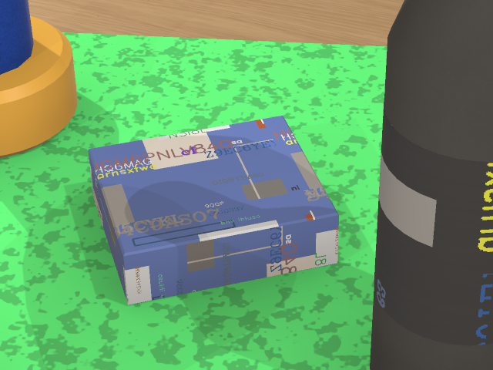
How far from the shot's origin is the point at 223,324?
0.50 m

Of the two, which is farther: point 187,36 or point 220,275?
point 187,36

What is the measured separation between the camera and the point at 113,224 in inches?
20.25

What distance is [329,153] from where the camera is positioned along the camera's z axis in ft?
1.96

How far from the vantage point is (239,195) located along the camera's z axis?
52.7 cm

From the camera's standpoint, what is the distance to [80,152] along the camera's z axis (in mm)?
600

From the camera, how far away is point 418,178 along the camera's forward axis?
1.327 feet

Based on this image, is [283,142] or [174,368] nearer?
[174,368]

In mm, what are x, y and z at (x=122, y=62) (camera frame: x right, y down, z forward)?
(-63, -63, 664)

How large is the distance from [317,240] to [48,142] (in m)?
0.15

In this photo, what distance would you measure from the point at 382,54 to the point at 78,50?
0.16 metres

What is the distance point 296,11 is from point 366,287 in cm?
22.9

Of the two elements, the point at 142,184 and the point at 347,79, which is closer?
the point at 142,184

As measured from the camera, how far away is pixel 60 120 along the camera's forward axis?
60.5cm

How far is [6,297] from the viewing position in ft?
1.70

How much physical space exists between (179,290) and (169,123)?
0.407 ft

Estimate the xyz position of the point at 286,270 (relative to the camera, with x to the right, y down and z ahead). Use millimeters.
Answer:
(16, 34, 526)
